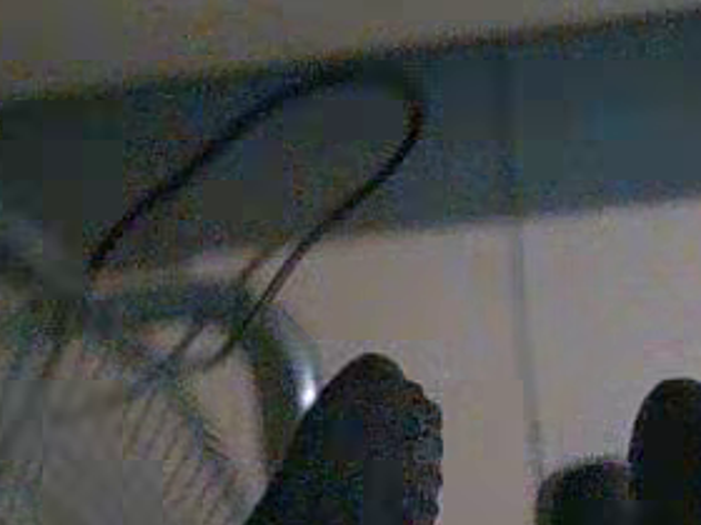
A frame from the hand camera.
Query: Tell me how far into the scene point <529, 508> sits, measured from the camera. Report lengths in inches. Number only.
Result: 23.3
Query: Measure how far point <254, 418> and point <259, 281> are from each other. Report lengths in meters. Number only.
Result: 0.084
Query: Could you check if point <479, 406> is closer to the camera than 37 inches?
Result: Yes
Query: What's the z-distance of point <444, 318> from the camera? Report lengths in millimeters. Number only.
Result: 615
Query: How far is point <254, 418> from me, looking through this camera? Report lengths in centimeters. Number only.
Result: 59.6
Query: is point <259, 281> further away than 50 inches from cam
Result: No
